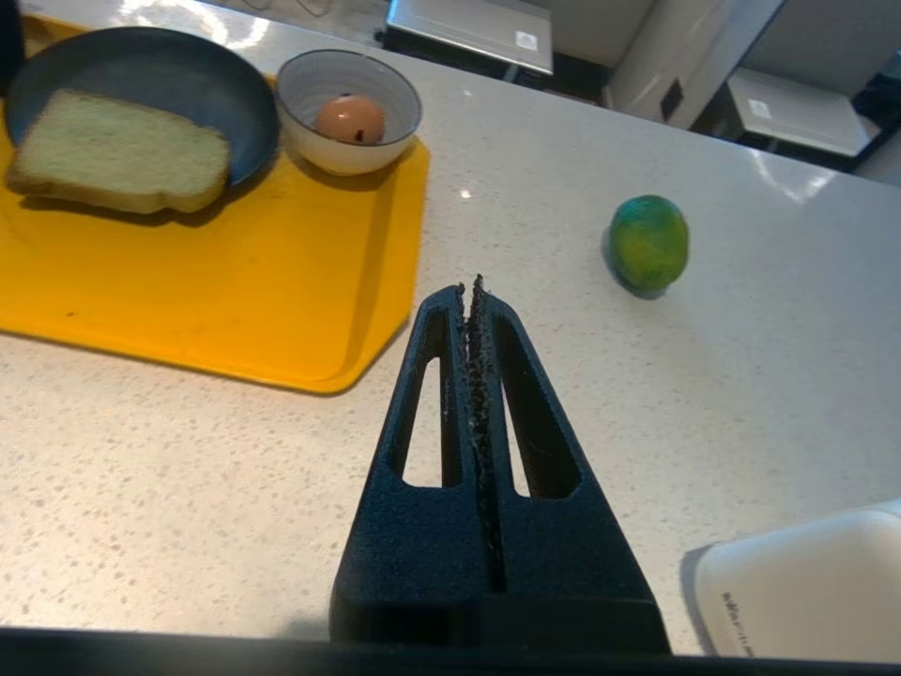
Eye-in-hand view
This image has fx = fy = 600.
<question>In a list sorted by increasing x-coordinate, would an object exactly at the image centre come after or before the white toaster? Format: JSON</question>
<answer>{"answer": "before"}</answer>
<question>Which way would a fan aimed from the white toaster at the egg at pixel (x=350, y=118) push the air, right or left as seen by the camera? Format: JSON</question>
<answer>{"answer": "left"}</answer>
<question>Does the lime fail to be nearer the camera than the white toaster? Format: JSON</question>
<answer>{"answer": "yes"}</answer>
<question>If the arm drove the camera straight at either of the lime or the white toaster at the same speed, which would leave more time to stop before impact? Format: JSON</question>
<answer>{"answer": "the lime"}</answer>
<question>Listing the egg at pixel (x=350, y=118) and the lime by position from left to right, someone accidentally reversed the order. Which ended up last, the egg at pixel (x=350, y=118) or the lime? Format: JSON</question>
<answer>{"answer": "the egg"}</answer>
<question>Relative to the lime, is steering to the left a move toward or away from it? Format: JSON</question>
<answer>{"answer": "away from"}</answer>
